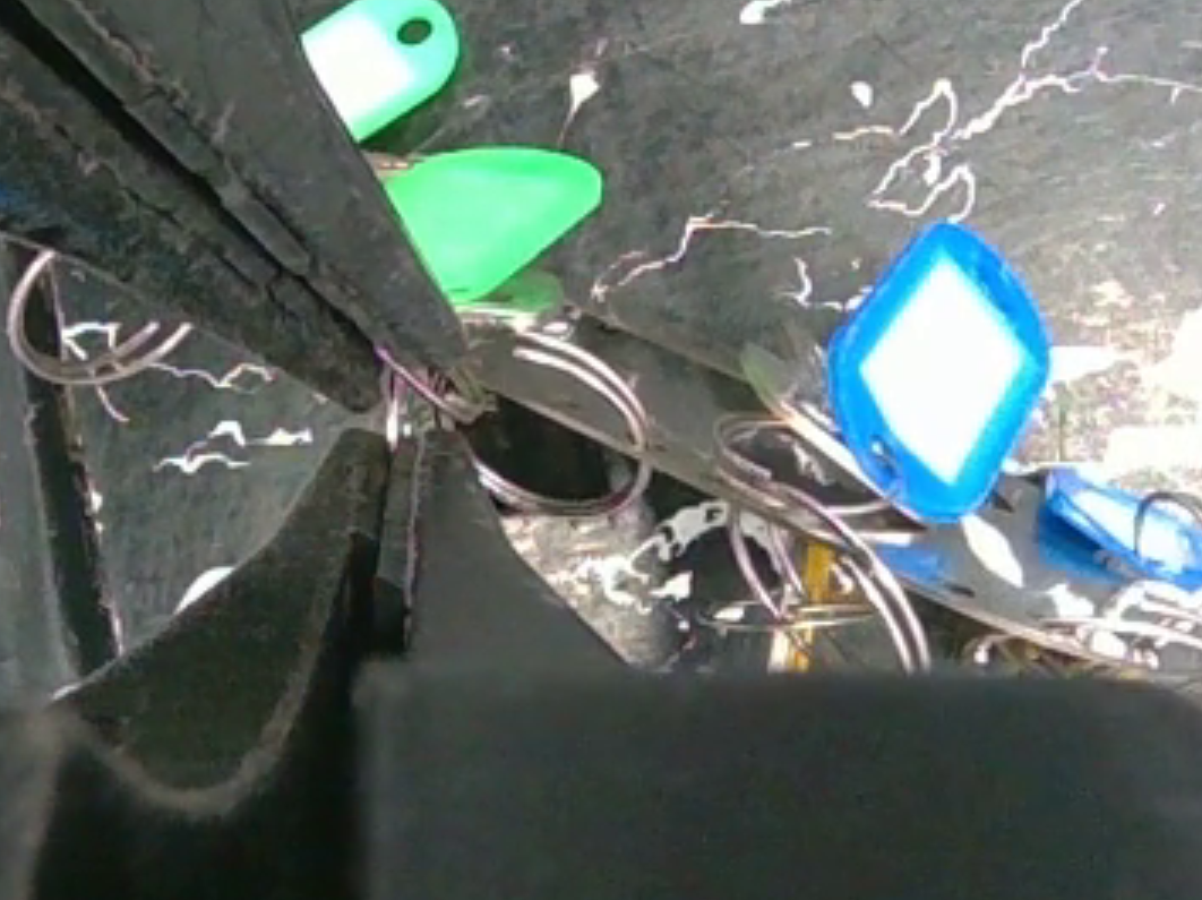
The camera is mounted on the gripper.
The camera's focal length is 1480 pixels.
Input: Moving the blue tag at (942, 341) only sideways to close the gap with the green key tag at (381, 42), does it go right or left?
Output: left
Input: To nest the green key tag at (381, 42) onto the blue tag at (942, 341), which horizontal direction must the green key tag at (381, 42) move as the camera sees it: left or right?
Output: right
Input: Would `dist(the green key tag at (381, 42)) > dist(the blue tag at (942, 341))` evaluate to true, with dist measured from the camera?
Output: yes
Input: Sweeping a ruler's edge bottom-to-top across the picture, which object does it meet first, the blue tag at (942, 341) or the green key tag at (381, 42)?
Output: the blue tag
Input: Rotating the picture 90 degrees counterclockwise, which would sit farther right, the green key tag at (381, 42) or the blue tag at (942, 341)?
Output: the blue tag
